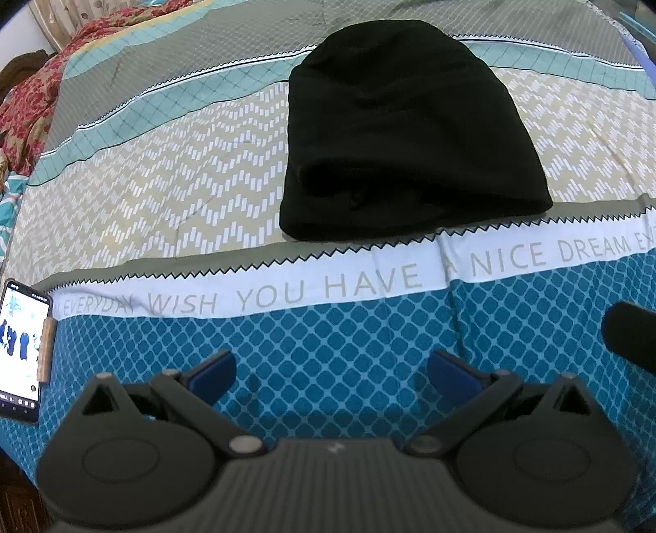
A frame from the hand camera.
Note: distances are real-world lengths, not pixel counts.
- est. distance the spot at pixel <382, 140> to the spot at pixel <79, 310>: 31 centimetres
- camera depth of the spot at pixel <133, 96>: 37 centimetres
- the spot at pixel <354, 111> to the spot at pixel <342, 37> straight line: 11 centimetres
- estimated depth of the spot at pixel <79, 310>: 22 centimetres
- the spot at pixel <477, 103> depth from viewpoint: 18 centimetres
